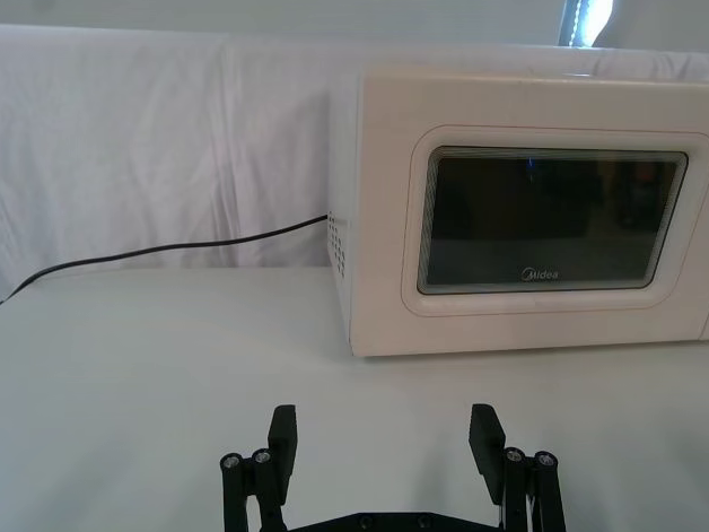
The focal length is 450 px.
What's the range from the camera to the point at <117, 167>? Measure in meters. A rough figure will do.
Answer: 0.62 meters.
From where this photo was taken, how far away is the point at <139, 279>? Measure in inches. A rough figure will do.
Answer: 23 inches.
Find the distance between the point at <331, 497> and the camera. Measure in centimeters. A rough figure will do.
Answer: 28 centimeters.
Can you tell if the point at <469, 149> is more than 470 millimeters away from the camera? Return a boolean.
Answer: False
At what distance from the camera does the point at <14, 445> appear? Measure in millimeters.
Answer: 318 millimeters.
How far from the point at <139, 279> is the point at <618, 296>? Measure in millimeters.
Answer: 548 millimeters.
